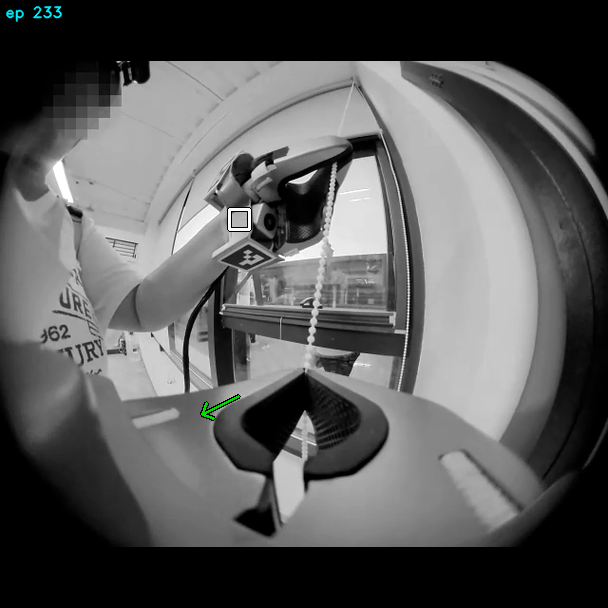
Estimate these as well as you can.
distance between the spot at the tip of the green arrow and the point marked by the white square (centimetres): 16
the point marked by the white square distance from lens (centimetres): 13
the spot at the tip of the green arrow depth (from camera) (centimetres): 4
